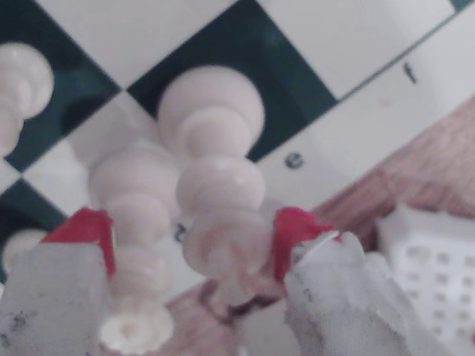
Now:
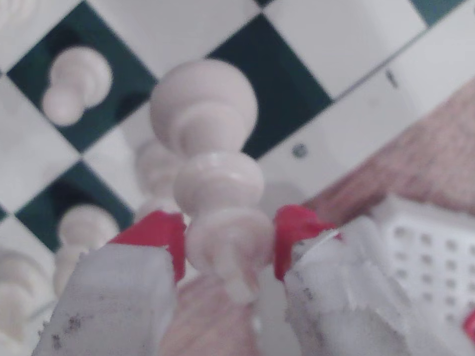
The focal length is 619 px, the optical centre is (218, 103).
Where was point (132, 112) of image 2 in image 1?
[81, 121]
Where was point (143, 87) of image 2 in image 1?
[94, 90]
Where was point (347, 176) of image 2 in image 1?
[350, 186]
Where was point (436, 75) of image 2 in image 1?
[463, 68]
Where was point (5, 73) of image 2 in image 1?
out of view
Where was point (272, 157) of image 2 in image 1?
[260, 170]
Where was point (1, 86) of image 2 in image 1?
out of view
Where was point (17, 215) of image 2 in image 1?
out of view
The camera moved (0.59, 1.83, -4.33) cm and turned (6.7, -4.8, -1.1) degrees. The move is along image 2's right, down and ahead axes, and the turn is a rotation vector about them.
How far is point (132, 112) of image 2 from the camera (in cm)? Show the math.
Same point in image 1: (81, 121)
Lens distortion: small
Without the rotation = (81, 121) rotated by (-6.7, 4.8, 1.1) degrees = (132, 191)
Disparity in y = 191 - 112 = 79 px
Pixels from centre = 191 - 103 = 88 px
Depth = (focal length * move down - pixels from centre * move ahead) / disparity = (619 * 1.83 - 88 * (-4.33)) / 79 = (1132.77 - (-381.04)) / 79 = 1513.81 / 79 = 19.2 cm
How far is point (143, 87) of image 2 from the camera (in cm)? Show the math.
Same point in image 1: (94, 90)
Lens distortion: small
Without the rotation = (94, 90) rotated by (-6.7, 4.8, 1.1) degrees = (146, 160)
Disparity in y = 160 - 87 = 73 px
Pixels from centre = 160 - 103 = 57 px
Depth = (focal length * move down - pixels from centre * move ahead) / disparity = (619 * 1.83 - 57 * (-4.33)) / 73 = (1132.77 - (-246.81)) / 73 = 1379.58 / 73 = 18.9 cm
